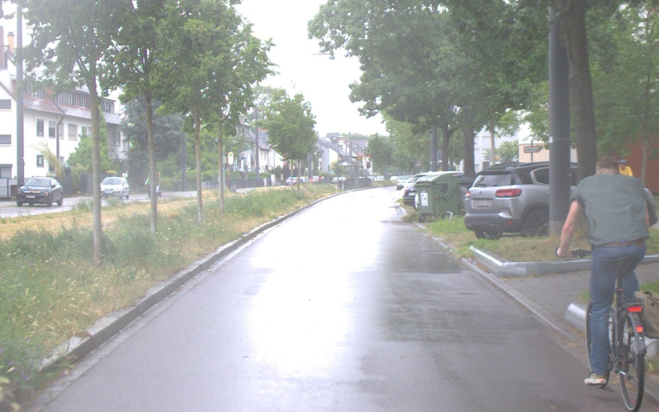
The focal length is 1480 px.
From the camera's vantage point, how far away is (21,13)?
19689 mm

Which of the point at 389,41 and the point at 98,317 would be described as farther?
the point at 389,41

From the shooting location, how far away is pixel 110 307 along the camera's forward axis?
48.0ft

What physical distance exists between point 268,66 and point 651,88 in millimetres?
16058

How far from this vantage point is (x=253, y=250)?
27.1 metres

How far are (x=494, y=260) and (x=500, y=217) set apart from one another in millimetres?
5807

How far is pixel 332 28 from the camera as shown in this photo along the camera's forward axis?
47.5 m

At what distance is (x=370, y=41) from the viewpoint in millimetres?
44865

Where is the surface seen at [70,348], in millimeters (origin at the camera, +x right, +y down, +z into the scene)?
(-2002, 1100, 11411)

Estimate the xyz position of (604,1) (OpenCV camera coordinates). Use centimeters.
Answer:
(443, -326, 2378)

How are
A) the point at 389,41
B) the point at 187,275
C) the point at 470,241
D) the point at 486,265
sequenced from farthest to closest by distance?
the point at 389,41 → the point at 470,241 → the point at 486,265 → the point at 187,275

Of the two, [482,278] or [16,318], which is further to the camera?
[482,278]

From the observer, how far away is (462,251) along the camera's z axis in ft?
93.9

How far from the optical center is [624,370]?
998cm

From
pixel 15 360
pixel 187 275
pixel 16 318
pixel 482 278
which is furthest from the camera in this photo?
pixel 482 278

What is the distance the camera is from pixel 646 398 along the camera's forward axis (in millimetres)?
9813

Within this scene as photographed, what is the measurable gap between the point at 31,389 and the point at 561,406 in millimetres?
3490

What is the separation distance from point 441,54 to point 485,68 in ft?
25.3

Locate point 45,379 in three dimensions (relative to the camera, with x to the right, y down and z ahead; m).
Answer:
(-1.87, 1.13, 9.71)

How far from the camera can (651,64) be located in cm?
4988

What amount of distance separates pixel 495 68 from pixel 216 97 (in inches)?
372

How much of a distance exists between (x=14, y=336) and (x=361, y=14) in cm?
3778

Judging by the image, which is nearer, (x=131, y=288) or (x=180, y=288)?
(x=131, y=288)
